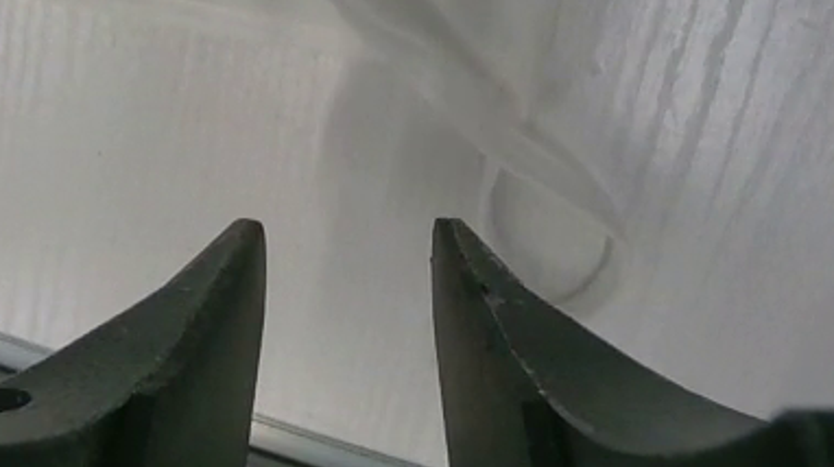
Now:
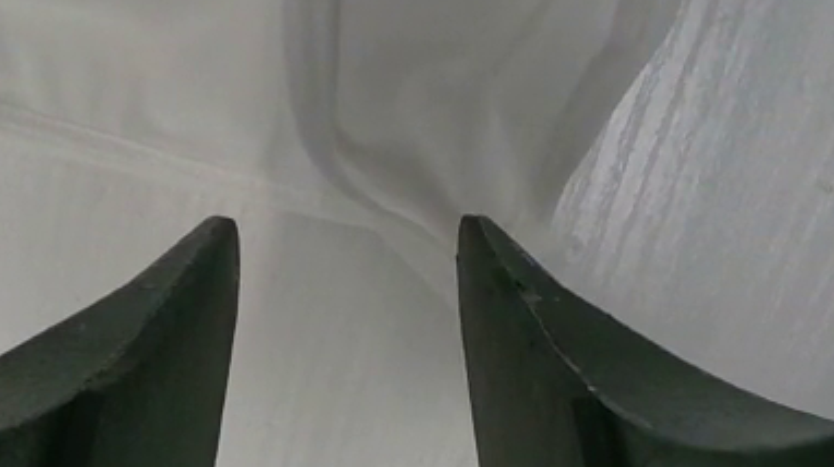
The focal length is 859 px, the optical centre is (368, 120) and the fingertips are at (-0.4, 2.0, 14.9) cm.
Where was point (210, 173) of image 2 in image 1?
[215, 12]
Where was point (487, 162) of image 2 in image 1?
out of view
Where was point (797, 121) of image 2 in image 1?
out of view
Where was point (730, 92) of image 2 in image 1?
out of view
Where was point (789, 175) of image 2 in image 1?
out of view
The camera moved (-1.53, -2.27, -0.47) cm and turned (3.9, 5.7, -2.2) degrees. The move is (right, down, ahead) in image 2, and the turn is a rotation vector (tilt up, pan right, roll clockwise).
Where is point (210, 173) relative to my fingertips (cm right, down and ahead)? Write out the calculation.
Match in image 1: (215, 12)
Lens distortion: small
Corrected for the turn = (215, 12) rotated by (-3.9, -5.7, 2.2) degrees = (129, 62)
Parallax in y = 62 - 173 = -111 px
Pixels from centre = 62 - 120 = -58 px
Depth = (focal length * move down - pixels from centre * move ahead) / parallax = (859 * (-2.27) - (-58) * (-0.47)) / (-111) = (-1949.93 - 27.26) / (-111) = -1977.19 / (-111) = 17.8 cm
Right of the camera = (x - centre x) * depth / focal length = (210 - 368) * 17.8 / 859 = -3.3 cm
Down from the camera = (y - centre y) * depth / focal length = (173 - 120) * 17.8 / 859 = 1.1 cm
Offset = (right, down, depth) - fingertips = (-3.3, 1.1, 17.8) - (-0.4, 2.0, 14.9) = (-2.9, -0.9, 2.9) cm
Would closing now pinch that exact spot? no
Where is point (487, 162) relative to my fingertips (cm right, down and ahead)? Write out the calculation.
Match in image 1: out of view, so can't triangulate
Estimated depth ≈ 17.2 cm
Right of the camera = (x - centre x) * depth / focal length = (487 - 368) * 17.2 / 859 = 2.4 cm
Down from the camera = (y - centre y) * depth / focal length = (162 - 120) * 17.2 / 859 = 0.8 cm
Offset = (right, down, depth) - fingertips = (2.4, 0.8, 17.2) - (-0.4, 2.0, 14.9) = (2.8, -1.2, 2.3) cm
Would closing now pinch that exact spot? no
